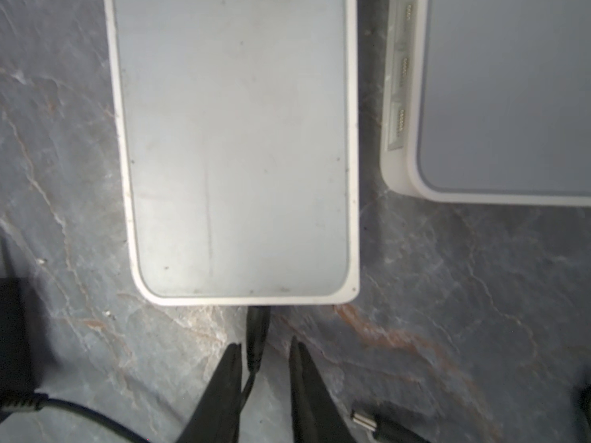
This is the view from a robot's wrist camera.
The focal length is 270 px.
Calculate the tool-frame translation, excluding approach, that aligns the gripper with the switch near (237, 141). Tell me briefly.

It's 0.7 centimeters left and 6.8 centimeters up.

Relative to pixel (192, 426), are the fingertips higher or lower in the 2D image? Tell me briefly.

In the 2D image, the fingertips appear higher than pixel (192, 426).

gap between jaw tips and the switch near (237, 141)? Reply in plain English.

Straight-line range from the fingertips to the switch near (237, 141): 7.0 centimeters.

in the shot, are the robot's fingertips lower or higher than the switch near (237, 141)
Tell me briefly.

In the shot, the robot's fingertips appear lower than the switch near (237, 141).

